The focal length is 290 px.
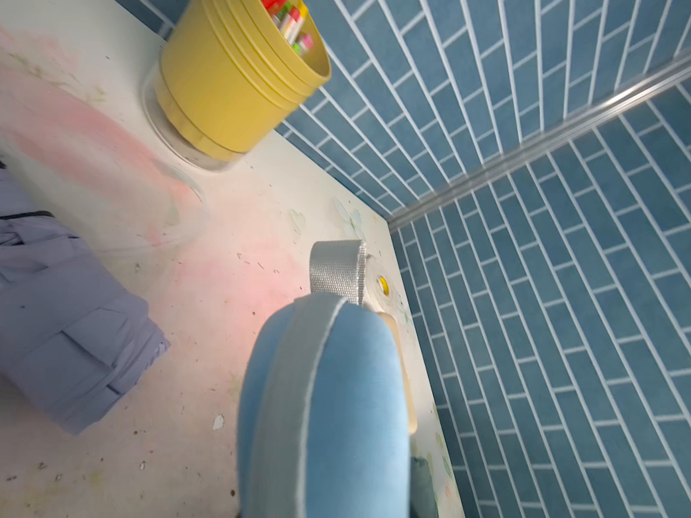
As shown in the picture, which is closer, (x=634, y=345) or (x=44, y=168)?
(x=44, y=168)

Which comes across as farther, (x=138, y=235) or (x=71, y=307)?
(x=138, y=235)

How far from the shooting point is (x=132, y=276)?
0.22 metres

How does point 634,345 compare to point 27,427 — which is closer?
point 27,427

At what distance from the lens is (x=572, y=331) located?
60.3 centimetres

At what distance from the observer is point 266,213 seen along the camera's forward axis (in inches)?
15.08

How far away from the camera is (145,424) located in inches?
7.33

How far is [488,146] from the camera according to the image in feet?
2.27

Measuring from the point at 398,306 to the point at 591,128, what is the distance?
0.54 m

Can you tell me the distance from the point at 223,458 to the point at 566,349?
0.66m

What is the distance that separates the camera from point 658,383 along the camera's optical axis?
525 mm

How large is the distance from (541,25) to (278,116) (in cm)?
44.9

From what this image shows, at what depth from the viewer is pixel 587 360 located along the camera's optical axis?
0.58m

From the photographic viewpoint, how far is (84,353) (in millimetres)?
148

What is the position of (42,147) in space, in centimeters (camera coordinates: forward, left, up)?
(19.8, 21.8, 7.5)

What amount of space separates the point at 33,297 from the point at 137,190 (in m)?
0.13

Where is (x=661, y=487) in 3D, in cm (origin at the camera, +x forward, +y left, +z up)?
(49.1, -51.6, -35.0)

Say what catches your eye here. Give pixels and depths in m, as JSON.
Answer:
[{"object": "lilac umbrella", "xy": [33, 292], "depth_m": 0.140}]
